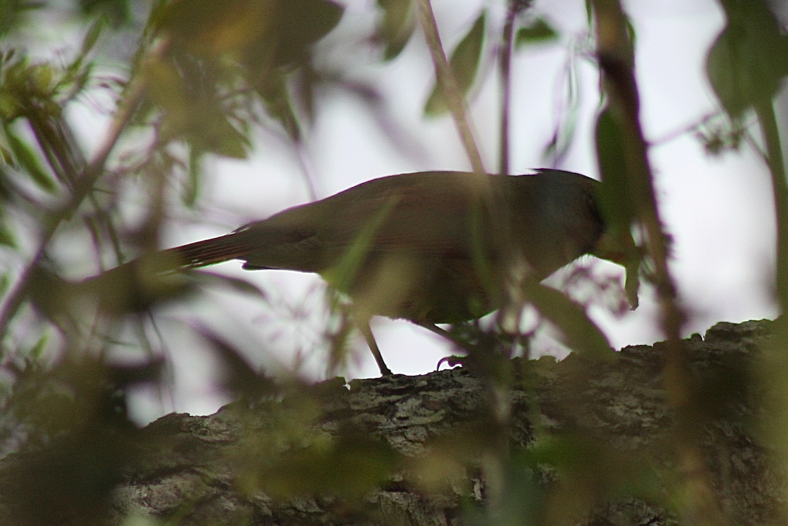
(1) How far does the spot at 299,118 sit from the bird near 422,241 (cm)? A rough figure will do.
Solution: They're about 12 cm apart.
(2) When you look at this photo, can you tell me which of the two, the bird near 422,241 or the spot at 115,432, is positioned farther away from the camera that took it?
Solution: The bird near 422,241 is the farther one.
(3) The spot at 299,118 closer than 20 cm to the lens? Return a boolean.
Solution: False
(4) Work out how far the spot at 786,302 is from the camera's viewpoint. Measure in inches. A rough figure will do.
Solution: Approximately 13 in.
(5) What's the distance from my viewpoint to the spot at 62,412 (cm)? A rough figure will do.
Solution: 40 cm.
